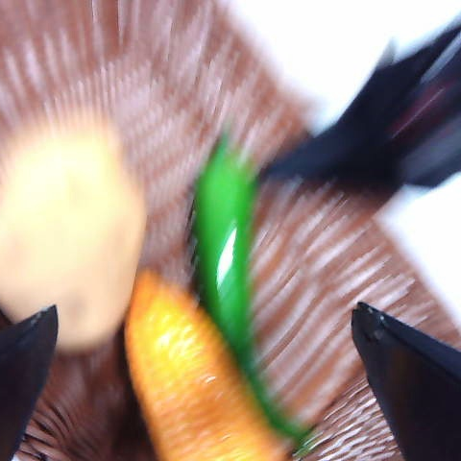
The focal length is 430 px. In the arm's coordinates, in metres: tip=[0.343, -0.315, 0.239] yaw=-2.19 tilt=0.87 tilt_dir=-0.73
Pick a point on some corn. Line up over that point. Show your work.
Corn: at (203, 415)
Spot straight below the gripper: (186, 369)
Error right in the picture ≈ 0.008 m
Error up in the picture ≈ -0.019 m
Picture right, in the arm's axes = (cos(yaw), sin(yaw)) = (cos(-2.19), sin(-2.19)) = (-0.580, -0.814)
Picture up, in the arm's axes = (-sin(yaw), cos(yaw)) = (0.814, -0.580)
Move = error right * picture right + error up * picture up = 0.008 * (-0.580, -0.814) + (-0.019) * (0.814, -0.580) = (-0.020, 0.005) m
New position = tip + move = (0.343, -0.315) + (-0.020, 0.005) = (0.323, -0.310) m
Length of the move = sqrt((-0.020)^2 + 0.005^2) = 0.021 m
Lined up before the move (within 0.02 m)? 0.021 >= 0.02, so no
